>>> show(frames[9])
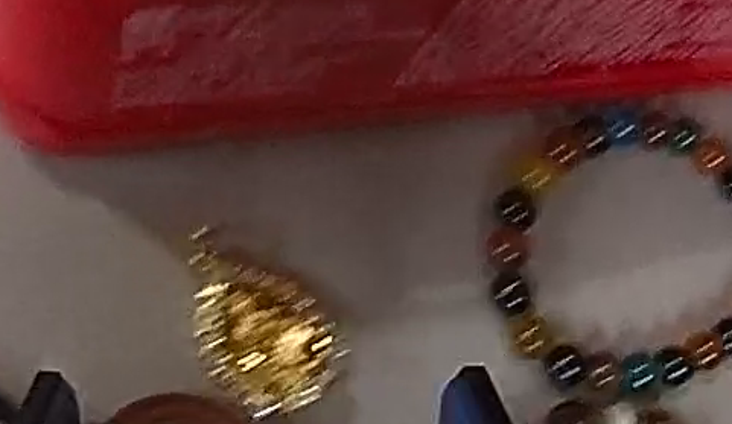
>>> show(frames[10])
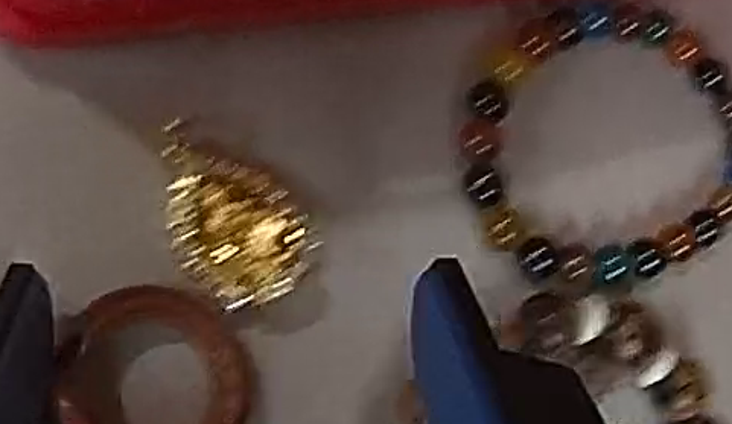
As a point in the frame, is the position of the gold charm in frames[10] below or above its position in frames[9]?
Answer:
above
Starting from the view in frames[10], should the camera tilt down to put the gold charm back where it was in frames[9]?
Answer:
no
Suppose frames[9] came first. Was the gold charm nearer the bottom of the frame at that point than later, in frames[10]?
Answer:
yes
